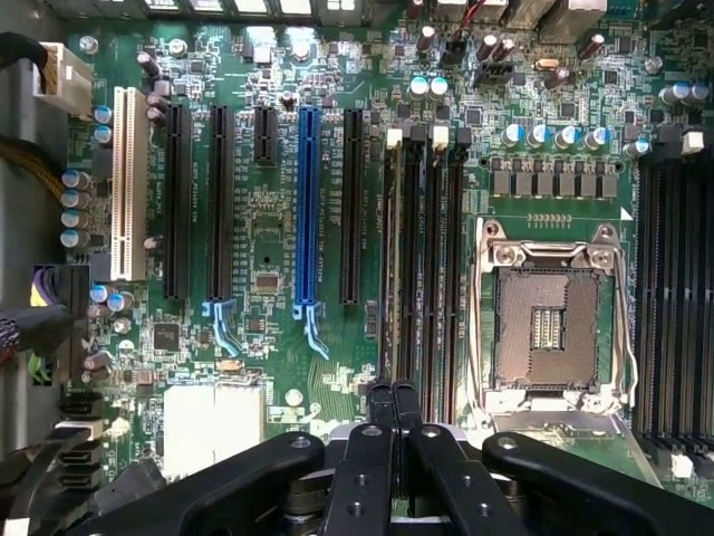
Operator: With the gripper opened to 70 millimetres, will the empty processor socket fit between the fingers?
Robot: Yep.
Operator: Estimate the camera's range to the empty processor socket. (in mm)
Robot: Approximately 210 millimetres.
